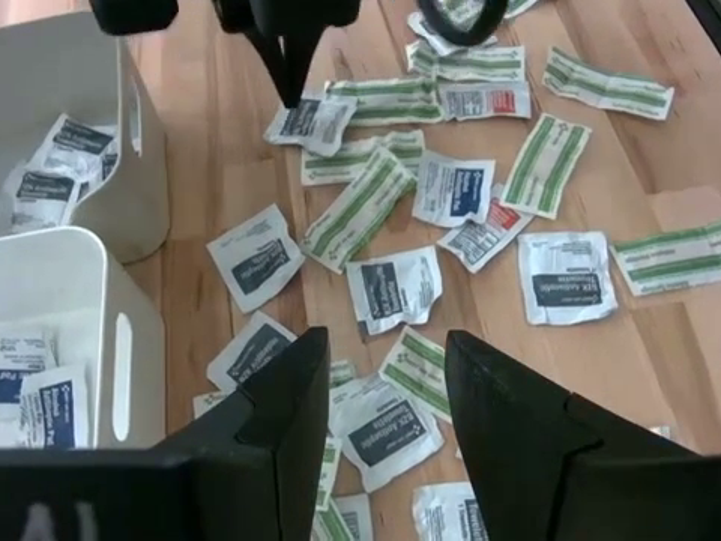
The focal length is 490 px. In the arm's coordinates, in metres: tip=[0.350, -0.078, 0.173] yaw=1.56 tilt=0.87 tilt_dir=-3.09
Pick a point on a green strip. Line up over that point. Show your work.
Green strip: pixel (712, 262)
Where the gripper would land: (395, 468)
Offset right in the picture ≈ 0.189 m
Offset up in the picture ≈ 0.107 m
Picture right, in the arm's axes = (cos(yaw), sin(yaw)) = (cos(1.56), sin(1.56)) = (0.011, 1.000)
Picture up, in the arm's axes = (-sin(yaw), cos(yaw)) = (-1.000, 0.011)
Move = offset right × picture right + offset up × picture up = 0.189 × (0.011, 1.000) + 0.107 × (-1.000, 0.011) = (-0.105, 0.190) m
New position = tip + move = (0.350, -0.078) + (-0.105, 0.190) = (0.245, 0.112) m
Length of the move = √((-0.105)² + 0.190²) = 0.217 m
Lined up before moving (within 0.02 m)? 0.217 ≥ 0.02, so no
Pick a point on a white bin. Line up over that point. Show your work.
White bin: pixel (41, 277)
Where the gripper would land: (395, 468)
Offset right in the picture ≈ -0.184 m
Offset up in the picture ≈ 0.090 m
Picture right, in the arm's axes = (cos(yaw), sin(yaw)) = (cos(1.56), sin(1.56)) = (0.011, 1.000)
Picture up, in the arm's axes = (-sin(yaw), cos(yaw)) = (-1.000, 0.011)
Move = offset right × picture right + offset up × picture up = -0.184 × (0.011, 1.000) + 0.090 × (-1.000, 0.011) = (-0.092, -0.183) m
New position = tip + move = (0.350, -0.078) + (-0.092, -0.183) = (0.258, -0.261) m
Length of the move = √((-0.092)² + (-0.183)²) = 0.205 m
Lined up before moving (within 0.02 m)? 0.205 ≥ 0.02, so no
